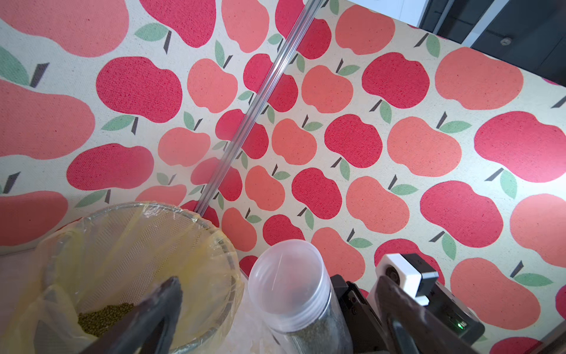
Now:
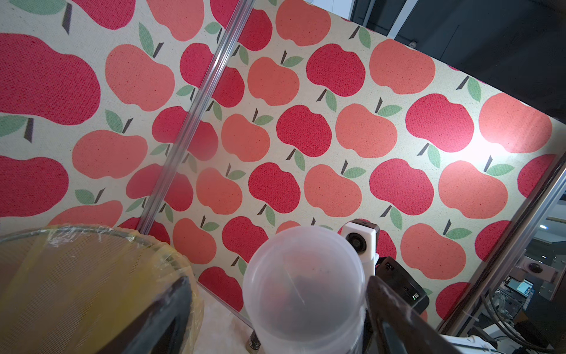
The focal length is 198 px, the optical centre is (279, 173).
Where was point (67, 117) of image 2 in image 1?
[158, 117]
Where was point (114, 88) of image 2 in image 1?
[192, 94]
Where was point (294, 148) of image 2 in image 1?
[340, 156]
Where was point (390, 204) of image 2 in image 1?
[443, 230]
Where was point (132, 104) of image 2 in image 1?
[203, 107]
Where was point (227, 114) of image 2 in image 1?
[279, 118]
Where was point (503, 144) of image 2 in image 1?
out of view
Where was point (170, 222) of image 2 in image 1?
[221, 209]
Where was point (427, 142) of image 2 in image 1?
[501, 167]
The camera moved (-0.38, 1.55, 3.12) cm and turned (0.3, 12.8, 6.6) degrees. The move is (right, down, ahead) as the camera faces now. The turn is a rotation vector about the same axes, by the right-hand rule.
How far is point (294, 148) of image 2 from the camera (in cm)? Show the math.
Same point in image 1: (340, 156)
Lens distortion: small
Corrected for the turn = (340, 156) rotated by (-0.3, -12.8, -6.6) degrees = (292, 154)
Shift in y = 154 - 148 = 6 px, too small to triangulate
Estimated depth ≈ 66.1 cm
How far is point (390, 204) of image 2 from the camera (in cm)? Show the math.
Same point in image 1: (443, 230)
Lens distortion: small
Corrected for the turn = (443, 230) rotated by (-0.3, -12.8, -6.6) degrees = (384, 209)
Shift in x = 384 - 390 = -6 px, too small to triangulate
Estimated depth ≈ 61.0 cm
